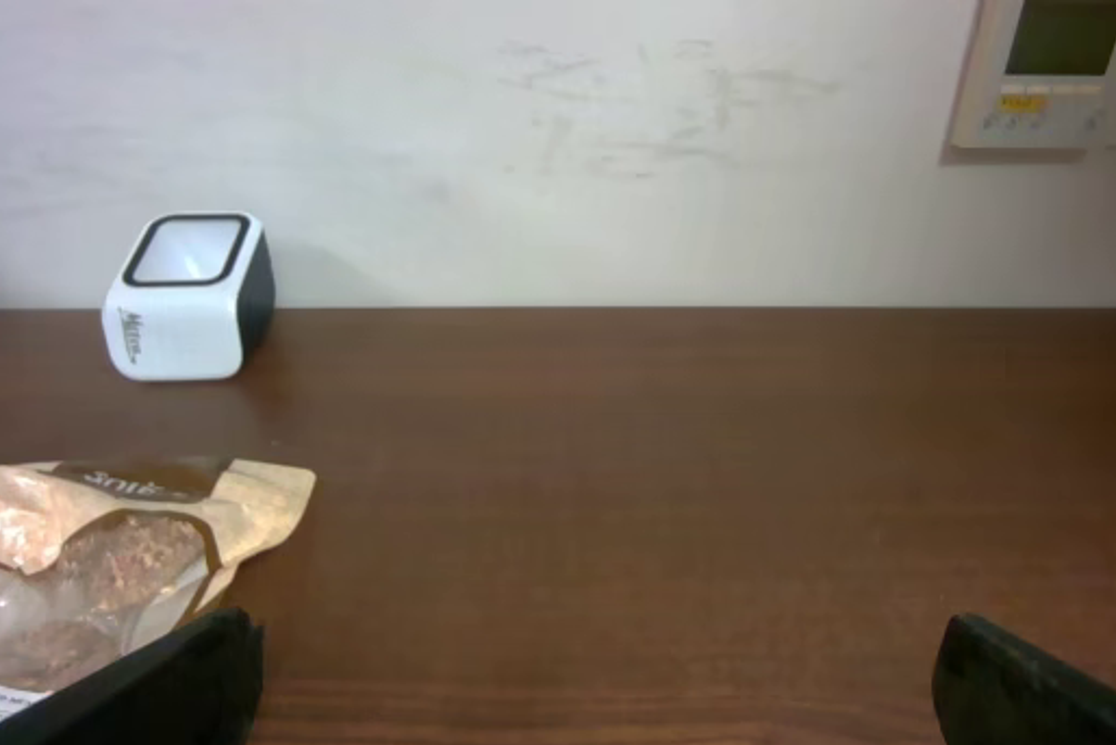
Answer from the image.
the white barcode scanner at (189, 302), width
approx. 11.7 cm

